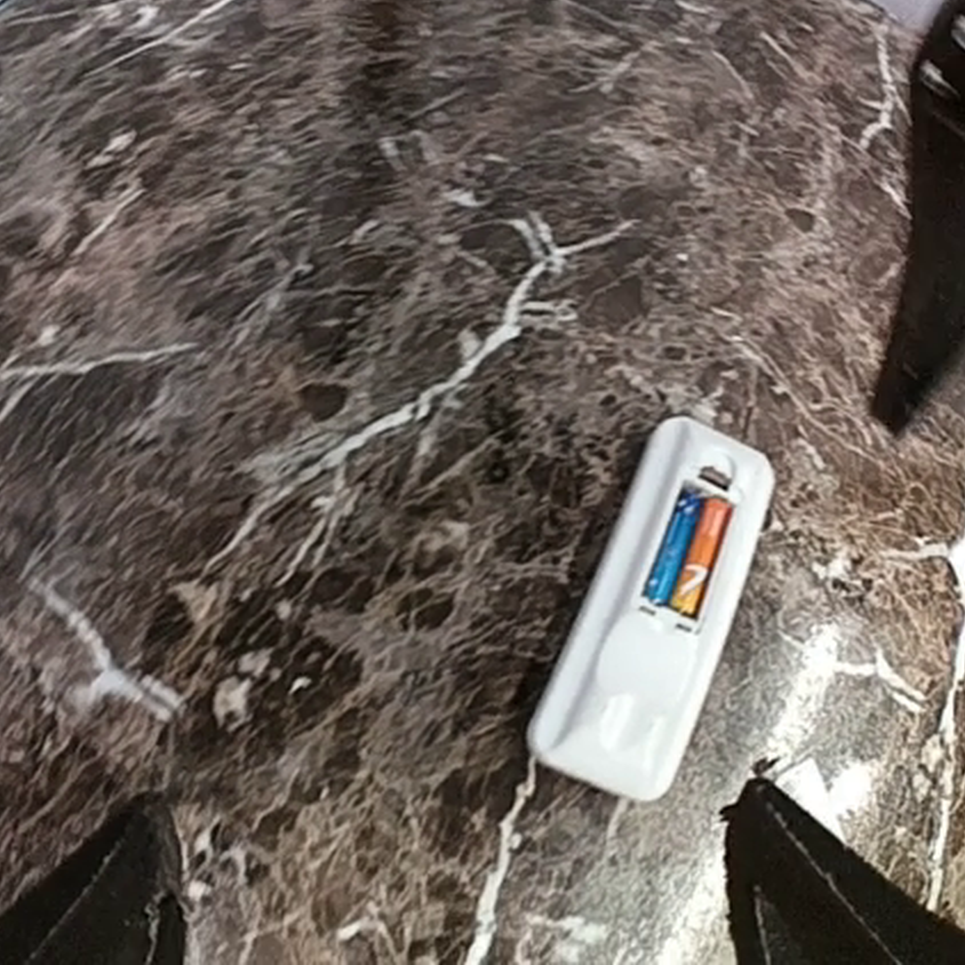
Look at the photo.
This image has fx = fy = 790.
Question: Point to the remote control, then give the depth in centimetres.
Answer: (641, 668), 23 centimeters

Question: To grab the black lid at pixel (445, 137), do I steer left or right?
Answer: I'd need a view that shows the black lid, and this one doesn't.

